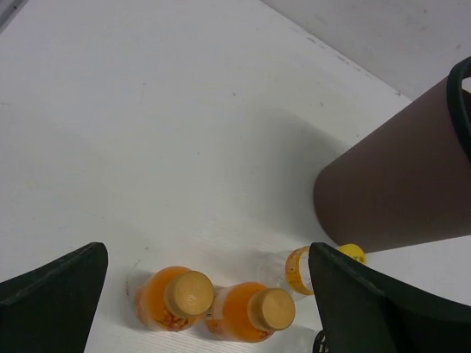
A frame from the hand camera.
**To place the yellow cap near (189,293) at the brown bin near (414,183), which direction across the image would it travel, left or right?**
right

**In this image, should the gripper shift left or right to widen the gap between itself and the orange bottle near (247,311)?**
left

**Up or down in the image: which way must the orange bottle near (247,311) move to reach the brown bin near (414,183)?**
up

**In the image, is the yellow cap near (189,293) up or down from the brown bin near (414,183)?**
down

**Can you tell me whether moving the gripper 3.3 inches forward would bring its fingertips beyond the orange bottle near (247,311)?**
yes

